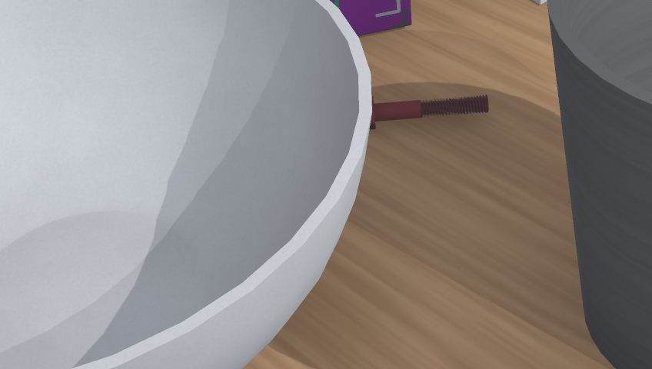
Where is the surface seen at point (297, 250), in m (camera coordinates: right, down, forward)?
(-0.006, 0.013, 0.225)

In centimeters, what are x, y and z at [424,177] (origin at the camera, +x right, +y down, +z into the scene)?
(3.0, -0.2, 33.8)

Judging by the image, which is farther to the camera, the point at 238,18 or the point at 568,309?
the point at 238,18

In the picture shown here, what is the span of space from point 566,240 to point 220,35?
0.116m

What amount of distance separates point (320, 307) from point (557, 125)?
0.333ft

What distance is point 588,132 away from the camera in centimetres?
22.6

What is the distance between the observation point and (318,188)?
11.49 inches

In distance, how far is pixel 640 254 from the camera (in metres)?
0.237

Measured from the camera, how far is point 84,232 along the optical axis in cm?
32.8

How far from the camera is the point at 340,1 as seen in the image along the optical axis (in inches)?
14.97

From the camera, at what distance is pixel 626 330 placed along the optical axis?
0.262m

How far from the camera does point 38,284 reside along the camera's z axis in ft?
1.031

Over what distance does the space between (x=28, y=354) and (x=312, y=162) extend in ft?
0.298

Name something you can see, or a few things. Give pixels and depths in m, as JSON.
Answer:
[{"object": "bolt", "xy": [426, 108], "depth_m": 0.353}]

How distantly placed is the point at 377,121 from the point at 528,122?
4.8 centimetres

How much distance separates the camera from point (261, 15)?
31.5cm

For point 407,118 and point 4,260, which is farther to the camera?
point 407,118

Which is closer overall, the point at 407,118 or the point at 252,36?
the point at 252,36
